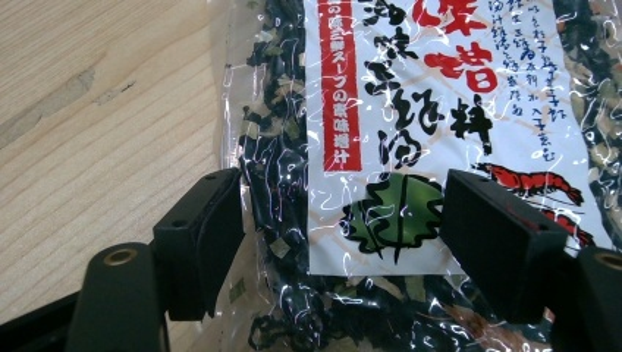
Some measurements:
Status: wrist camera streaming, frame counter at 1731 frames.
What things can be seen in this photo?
A clear plastic packet of dried food with a printed label, a light wooden surface, and black gripper fingers are in view.

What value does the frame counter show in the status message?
The frame counter shows 1731 frames.

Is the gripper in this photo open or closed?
It is open.

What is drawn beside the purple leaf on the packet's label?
The leaf is green, not purple; red shrimp are drawn beside it.

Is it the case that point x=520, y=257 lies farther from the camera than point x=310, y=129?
no

